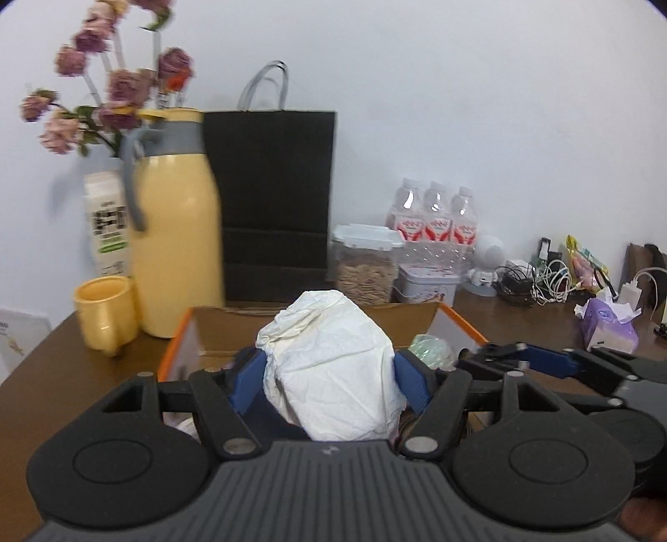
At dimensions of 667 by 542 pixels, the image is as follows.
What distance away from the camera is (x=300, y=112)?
1.440ft

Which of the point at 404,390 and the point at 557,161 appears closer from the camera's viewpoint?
the point at 404,390

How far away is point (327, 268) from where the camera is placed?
0.531 m

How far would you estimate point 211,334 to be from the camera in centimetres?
35.9

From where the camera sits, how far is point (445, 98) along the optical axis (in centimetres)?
54.2

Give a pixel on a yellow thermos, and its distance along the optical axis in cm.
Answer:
(175, 246), 36.1 cm

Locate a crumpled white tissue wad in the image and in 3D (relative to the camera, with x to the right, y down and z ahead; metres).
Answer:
(333, 358), at (0.001, 0.036, 0.136)

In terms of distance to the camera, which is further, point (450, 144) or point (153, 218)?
point (450, 144)

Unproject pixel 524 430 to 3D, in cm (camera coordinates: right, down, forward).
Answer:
(4.6, 3.6, 5.7)

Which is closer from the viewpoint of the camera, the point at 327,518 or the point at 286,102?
the point at 327,518

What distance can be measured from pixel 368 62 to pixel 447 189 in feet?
1.031

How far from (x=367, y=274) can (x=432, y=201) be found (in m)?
0.227

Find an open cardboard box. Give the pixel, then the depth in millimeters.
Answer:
[458, 321], 362 millimeters

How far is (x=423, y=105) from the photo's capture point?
0.547 metres

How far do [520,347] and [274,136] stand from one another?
1.457ft

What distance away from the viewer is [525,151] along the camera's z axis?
23.30 inches

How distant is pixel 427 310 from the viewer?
40.8 centimetres

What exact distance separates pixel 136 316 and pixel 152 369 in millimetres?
101

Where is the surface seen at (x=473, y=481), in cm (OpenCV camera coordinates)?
(2.7, 3.8, 4.5)

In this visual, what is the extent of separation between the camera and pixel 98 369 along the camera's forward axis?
303 mm
